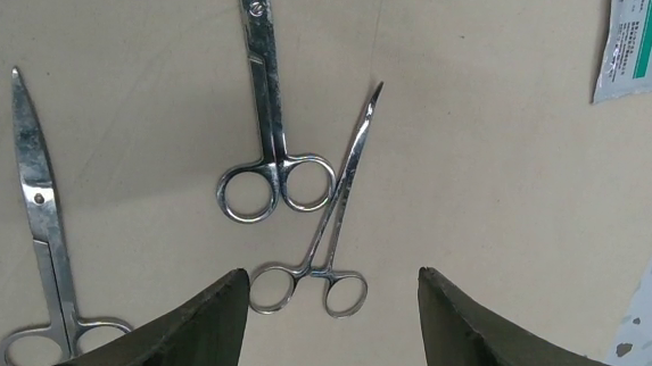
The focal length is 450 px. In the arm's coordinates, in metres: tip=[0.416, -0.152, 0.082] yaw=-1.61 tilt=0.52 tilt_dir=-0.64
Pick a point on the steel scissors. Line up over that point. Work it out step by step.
Steel scissors: at (67, 326)
Where the gripper would land: (297, 199)
Offset right in the image ≈ -0.104 m
Offset up in the image ≈ -0.048 m
Image right, in the arm's axes = (cos(yaw), sin(yaw)) = (cos(-1.61), sin(-1.61)) = (-0.039, -0.999)
Image up, in the arm's axes = (-sin(yaw), cos(yaw)) = (0.999, -0.039)
Move = offset right × image right + offset up × image up = -0.104 × (-0.039, -0.999) + (-0.048) × (0.999, -0.039) = (-0.044, 0.106) m
Goal = tip + move = (0.416, -0.152) + (-0.044, 0.106) = (0.372, -0.046) m
Distance to move = √((-0.044)² + 0.106²) = 0.115 m
Lined up before moving (within 0.02 m)? 0.115 ≥ 0.02, so no
